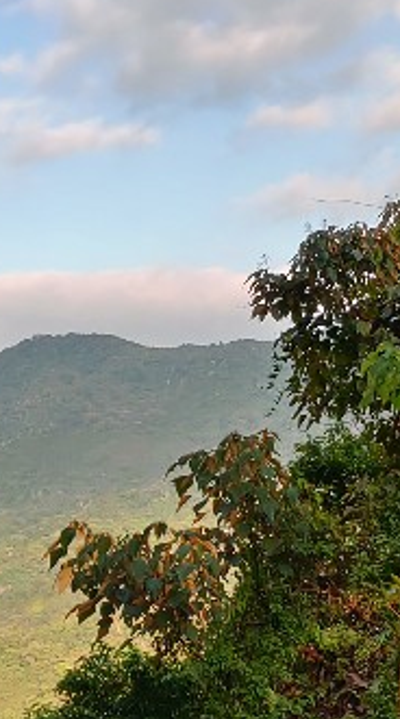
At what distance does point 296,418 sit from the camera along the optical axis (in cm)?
733

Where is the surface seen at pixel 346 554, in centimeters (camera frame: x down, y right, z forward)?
(95, 71, 555)

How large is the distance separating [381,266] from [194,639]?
2.58 metres

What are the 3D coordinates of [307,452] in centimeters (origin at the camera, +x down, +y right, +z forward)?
(53, 60, 650)

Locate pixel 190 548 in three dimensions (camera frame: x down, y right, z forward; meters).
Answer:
(0.90, -0.05, 5.45)

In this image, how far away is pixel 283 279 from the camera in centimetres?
701

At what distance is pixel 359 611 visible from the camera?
5235 mm

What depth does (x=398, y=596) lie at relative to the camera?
477 cm

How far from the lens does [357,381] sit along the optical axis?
6656mm

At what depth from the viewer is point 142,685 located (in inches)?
255

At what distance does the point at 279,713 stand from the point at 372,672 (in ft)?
1.49

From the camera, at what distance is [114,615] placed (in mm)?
5679

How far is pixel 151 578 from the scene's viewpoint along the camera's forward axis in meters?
5.49

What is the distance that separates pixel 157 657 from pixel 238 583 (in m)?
1.02

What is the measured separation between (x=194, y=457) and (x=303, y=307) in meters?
1.70

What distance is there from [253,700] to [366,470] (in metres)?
1.66

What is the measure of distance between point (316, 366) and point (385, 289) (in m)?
0.66

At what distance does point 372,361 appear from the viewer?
2738mm
